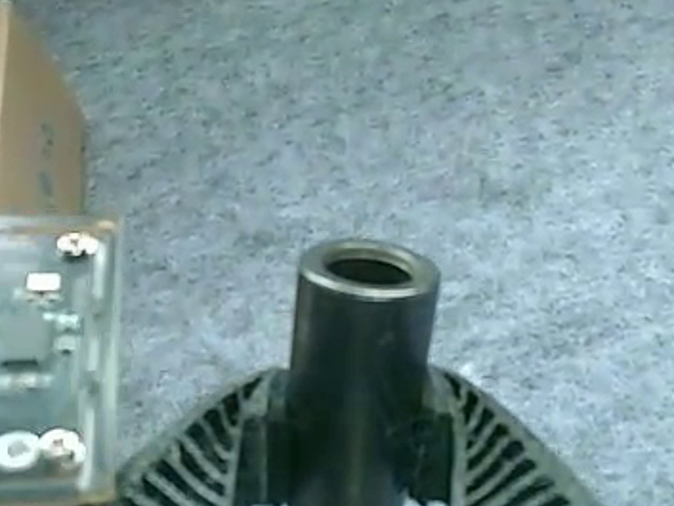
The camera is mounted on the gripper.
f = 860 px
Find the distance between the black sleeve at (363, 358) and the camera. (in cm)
10.6 cm
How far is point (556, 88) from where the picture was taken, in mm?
266 mm
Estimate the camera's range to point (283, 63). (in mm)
306 mm
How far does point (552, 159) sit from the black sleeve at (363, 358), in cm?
16.0 cm
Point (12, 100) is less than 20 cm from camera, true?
no
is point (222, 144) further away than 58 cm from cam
no
